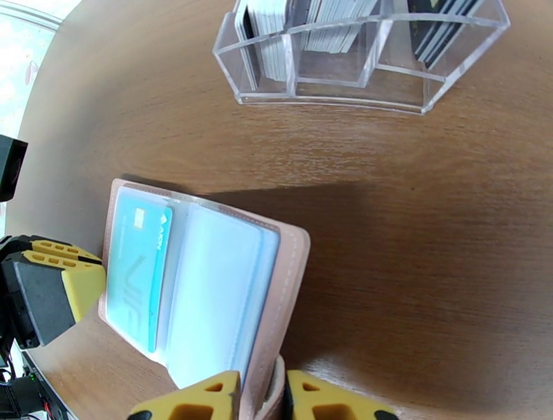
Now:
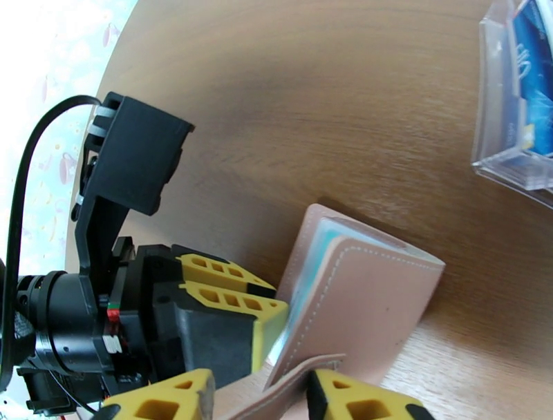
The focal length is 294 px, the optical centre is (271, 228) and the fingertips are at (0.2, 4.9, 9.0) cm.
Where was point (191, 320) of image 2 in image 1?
[20, 269]
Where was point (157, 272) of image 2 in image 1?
[14, 249]
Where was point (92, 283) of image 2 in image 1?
out of view
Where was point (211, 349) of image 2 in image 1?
[39, 297]
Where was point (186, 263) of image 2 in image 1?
[36, 244]
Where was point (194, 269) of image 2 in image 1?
[40, 247]
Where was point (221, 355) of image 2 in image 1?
[46, 302]
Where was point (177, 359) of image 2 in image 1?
[24, 309]
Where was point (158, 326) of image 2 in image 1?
[6, 279]
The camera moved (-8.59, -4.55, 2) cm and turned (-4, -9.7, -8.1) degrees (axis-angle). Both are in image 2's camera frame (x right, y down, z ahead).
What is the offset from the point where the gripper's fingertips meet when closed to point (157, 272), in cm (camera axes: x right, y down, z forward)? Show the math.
Same point in image 1: (14, 249)
Lens distortion: too large to triangulate
Estimated depth: about 14.1 cm
Right of the camera: about -5.9 cm
Down from the camera: about 2.3 cm
Offset = (right, down, depth) - fingertips = (-5.9, 2.3, 14.1) - (0.2, 4.9, 9.0) = (-6.1, -2.6, 5.1) cm
Between the fingers? no
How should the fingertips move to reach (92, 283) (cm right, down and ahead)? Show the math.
Same point in image 1: out of view, so can't triangulate
Estimated depth: about 10.7 cm
Right of the camera: about -7.8 cm
Down from the camera: about 2.4 cm
Offset = (right, down, depth) - fingertips = (-7.8, 2.4, 10.7) - (0.2, 4.9, 9.0) = (-8.0, -2.5, 1.7) cm
Between the fingers? no
